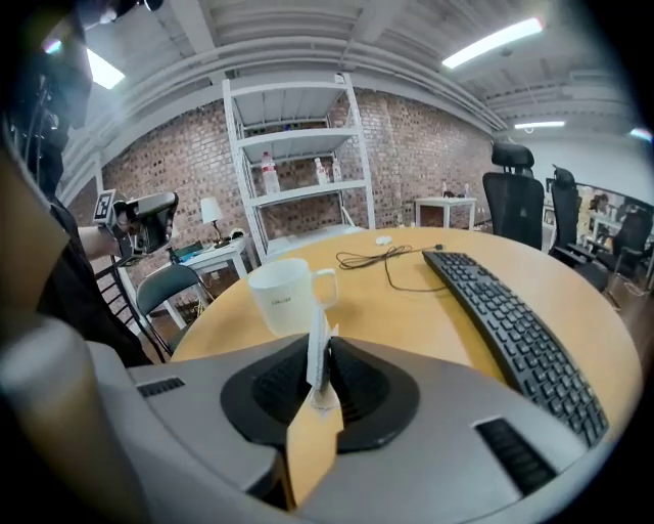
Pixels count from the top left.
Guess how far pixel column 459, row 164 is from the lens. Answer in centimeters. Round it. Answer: Depth: 189 centimeters.
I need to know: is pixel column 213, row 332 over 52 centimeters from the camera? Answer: No.
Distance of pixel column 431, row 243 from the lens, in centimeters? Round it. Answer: Pixel column 431, row 243 sits about 45 centimeters away.
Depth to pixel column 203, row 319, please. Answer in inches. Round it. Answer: Approximately 11 inches.
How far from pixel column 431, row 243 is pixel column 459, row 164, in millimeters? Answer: The distance is about 2868 millimeters.
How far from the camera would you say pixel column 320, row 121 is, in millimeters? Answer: Pixel column 320, row 121 sits about 1286 millimeters away.
